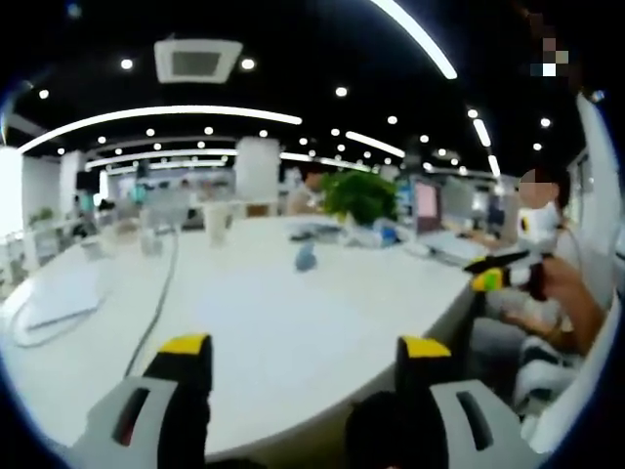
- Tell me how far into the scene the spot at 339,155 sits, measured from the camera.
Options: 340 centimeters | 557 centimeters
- 557 centimeters
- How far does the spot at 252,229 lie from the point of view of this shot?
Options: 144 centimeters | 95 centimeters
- 95 centimeters
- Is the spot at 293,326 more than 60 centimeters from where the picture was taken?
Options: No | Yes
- No
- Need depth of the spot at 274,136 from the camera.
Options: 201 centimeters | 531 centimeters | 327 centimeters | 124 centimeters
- 531 centimeters
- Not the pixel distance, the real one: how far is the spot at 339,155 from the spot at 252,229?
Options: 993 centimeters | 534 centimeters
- 534 centimeters
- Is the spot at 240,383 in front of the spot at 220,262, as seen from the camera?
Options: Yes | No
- Yes
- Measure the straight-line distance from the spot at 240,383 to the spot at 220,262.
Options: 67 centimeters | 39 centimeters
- 39 centimeters
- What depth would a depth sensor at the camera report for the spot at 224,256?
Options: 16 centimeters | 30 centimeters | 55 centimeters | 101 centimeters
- 55 centimeters
